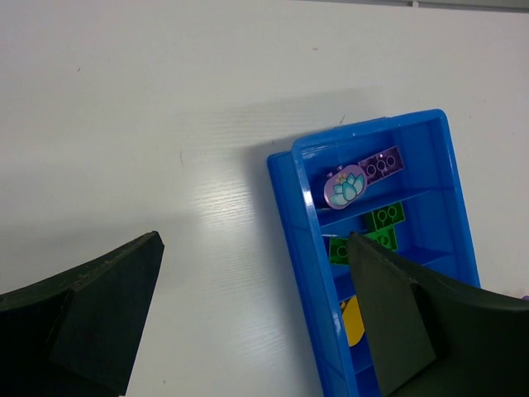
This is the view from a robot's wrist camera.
The left/right displacement of the yellow block seen at (353,322) relative to the tool tip is 106 mm right.
From the hand's current position, the green lego seen at (390,215) is to the right.
The forward distance from the fingertips along the gripper's pointing direction to the green lego seen at (390,215) is 162 mm.
Along where the gripper points, the separation between its tips and the yellow block seen at (353,322) is 49 mm.
